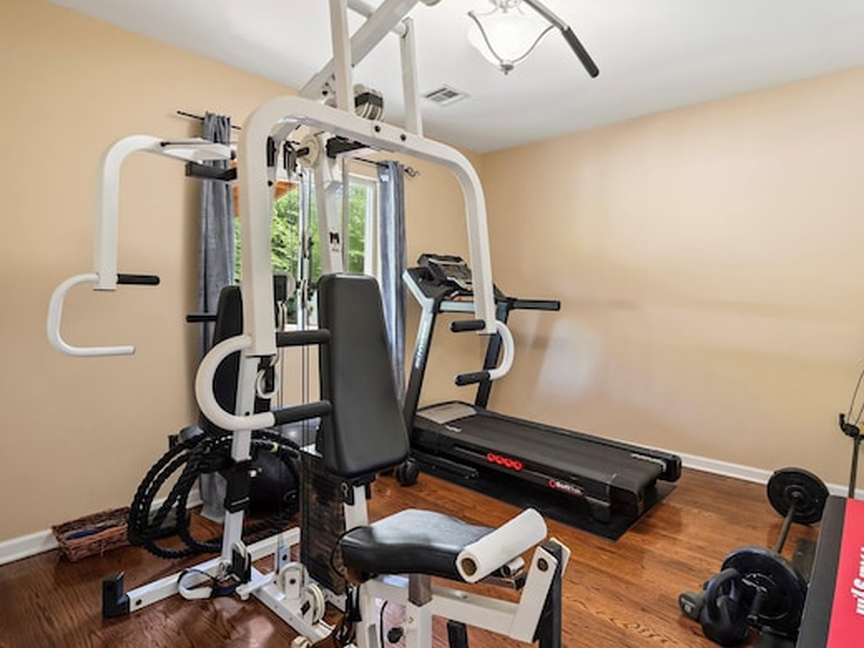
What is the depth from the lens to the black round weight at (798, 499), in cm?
264.3
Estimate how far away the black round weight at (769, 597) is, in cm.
179.2
